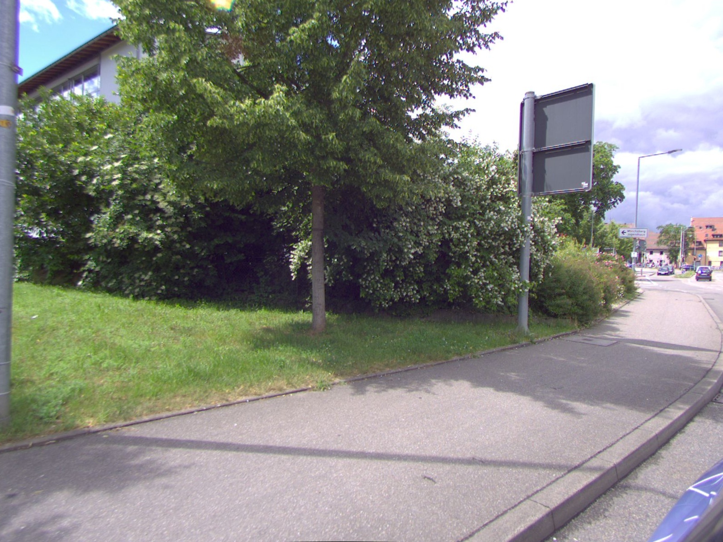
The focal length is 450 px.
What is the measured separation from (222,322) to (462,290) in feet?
17.7

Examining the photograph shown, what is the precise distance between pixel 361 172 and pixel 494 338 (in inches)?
142

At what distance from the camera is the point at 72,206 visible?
38.9ft

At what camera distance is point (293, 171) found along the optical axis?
26.4 feet

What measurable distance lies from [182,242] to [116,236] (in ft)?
4.97

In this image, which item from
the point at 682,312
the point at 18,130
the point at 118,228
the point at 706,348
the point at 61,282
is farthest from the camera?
the point at 682,312

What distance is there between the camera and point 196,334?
6.82 metres

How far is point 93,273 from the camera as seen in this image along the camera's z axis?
36.6ft

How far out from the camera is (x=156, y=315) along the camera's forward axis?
326 inches

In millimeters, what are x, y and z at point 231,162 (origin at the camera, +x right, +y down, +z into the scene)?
(-1984, -1600, 6762)

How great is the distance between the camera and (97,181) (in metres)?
10.5

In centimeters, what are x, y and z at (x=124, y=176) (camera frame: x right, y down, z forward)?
(-552, -212, 1024)

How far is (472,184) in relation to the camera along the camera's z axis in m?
10.1

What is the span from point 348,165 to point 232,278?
851 cm

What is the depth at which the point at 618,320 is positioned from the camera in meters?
11.9

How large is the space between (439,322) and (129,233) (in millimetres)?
7239

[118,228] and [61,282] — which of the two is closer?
[118,228]

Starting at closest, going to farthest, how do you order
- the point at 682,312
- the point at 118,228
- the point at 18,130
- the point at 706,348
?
the point at 18,130 < the point at 706,348 < the point at 118,228 < the point at 682,312

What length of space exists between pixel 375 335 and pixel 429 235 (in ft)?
8.42

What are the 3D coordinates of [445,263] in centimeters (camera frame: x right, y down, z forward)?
(196, -18, 1058)

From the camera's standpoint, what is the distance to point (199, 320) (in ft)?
25.6

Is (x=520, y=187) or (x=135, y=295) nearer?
(x=520, y=187)

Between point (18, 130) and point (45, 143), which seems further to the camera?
point (45, 143)
